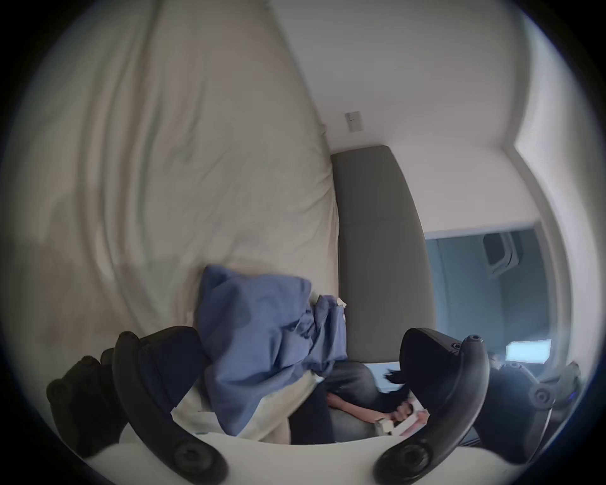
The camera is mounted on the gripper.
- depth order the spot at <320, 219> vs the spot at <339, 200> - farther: the spot at <339, 200>
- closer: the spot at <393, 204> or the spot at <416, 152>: the spot at <393, 204>
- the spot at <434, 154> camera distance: 111.5 centimeters
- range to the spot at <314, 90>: 91.0 centimeters
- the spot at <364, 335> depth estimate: 75.2 centimeters
